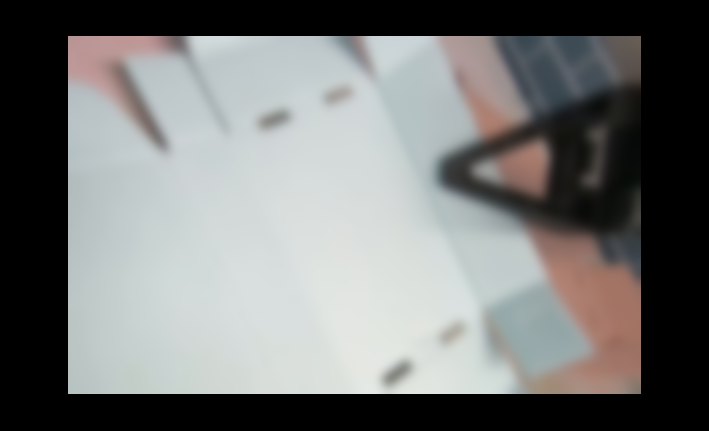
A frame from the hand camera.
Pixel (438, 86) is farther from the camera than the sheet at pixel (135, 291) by 0.134 m.
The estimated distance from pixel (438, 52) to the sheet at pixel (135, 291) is 0.221 m.
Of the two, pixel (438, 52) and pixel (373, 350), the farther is pixel (438, 52).
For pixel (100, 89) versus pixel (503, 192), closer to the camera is pixel (100, 89).
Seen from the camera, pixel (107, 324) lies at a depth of 0.131 m.
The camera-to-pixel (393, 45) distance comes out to 0.274 m.
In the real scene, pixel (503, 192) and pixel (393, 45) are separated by 0.103 m, point to point.
